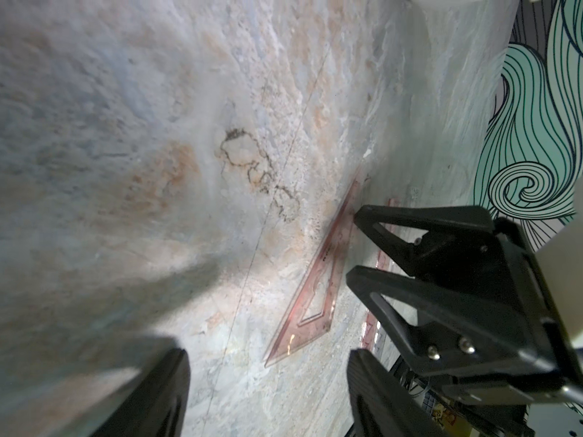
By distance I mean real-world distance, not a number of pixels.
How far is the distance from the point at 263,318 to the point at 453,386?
12.9cm

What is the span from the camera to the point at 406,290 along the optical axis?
0.15 metres

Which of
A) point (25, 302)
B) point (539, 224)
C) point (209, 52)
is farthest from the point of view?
point (539, 224)

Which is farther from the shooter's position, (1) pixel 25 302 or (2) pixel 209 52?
(2) pixel 209 52

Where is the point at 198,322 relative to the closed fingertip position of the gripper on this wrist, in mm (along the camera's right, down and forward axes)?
(-29, -12, 3)

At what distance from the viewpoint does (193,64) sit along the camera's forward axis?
7.6cm

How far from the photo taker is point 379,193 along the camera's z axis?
21.0 cm

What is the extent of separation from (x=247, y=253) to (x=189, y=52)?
0.242ft

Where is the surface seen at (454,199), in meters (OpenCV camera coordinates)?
(0.282, -0.031, 0.460)

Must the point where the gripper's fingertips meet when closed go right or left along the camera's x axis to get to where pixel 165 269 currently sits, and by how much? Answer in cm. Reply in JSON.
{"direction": "left", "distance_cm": 3.5}

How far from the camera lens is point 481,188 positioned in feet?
2.10

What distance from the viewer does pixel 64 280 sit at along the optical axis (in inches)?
2.38

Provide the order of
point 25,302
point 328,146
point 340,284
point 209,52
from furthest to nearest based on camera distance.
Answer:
point 340,284
point 328,146
point 209,52
point 25,302

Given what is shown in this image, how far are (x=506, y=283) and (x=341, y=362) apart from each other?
0.14 metres

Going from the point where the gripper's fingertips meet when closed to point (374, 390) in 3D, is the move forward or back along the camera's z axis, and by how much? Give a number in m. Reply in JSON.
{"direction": "back", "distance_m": 0.018}

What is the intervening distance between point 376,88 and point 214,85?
4.91 inches

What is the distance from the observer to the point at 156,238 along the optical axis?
0.254ft

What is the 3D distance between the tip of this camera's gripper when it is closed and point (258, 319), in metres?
0.03

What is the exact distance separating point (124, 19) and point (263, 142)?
0.06 meters

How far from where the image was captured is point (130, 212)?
0.230ft

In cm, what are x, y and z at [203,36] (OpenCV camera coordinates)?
(-2.9, -5.5, 7.7)

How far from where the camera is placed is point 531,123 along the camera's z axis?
57.3cm

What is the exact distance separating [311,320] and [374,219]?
81 millimetres

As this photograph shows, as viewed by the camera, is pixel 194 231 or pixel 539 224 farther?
pixel 539 224

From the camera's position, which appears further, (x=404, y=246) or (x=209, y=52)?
(x=404, y=246)

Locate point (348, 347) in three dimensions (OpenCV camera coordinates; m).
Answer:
(0.051, 0.111, 0.230)

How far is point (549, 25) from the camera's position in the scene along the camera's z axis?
0.54m
